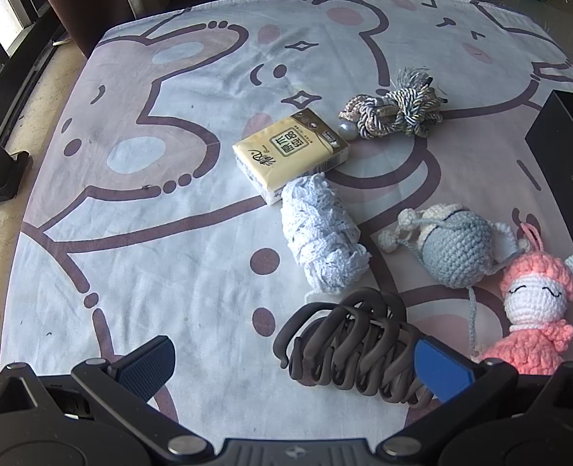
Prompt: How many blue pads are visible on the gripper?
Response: Two

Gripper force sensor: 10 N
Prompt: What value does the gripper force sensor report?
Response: The gripper force sensor reports 10 N.

Prompt: What's the camera's distance to pixel (304, 198)? Roughly is fine.
Response: approximately 0.23 m

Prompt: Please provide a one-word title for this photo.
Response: Tabletop

Prompt: i need the depth for the spot located at (290, 152)
Roughly is fine.
Response: approximately 0.27 m

Prompt: the depth at the pink crochet doll located at (534, 308)? Roughly is fine.
Response: approximately 0.19 m

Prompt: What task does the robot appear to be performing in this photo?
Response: Picking up a tabletop object

Prompt: From the camera, how far is the grey crochet toy located at (453, 248)? Roughly is fine.
Response: approximately 0.21 m

